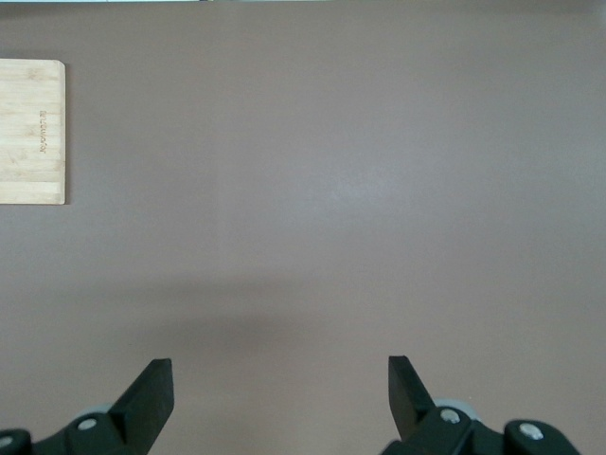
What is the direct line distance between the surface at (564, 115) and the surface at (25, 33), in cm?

roughly 94.1 centimetres

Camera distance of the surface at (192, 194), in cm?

roughly 62.9 centimetres

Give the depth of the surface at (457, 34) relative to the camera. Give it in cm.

roughly 63.2 centimetres

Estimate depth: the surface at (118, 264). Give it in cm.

roughly 62.8 centimetres

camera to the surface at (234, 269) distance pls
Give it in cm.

roughly 63.2 centimetres

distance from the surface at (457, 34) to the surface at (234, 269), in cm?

roughly 56.3 centimetres

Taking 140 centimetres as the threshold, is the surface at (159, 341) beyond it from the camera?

no

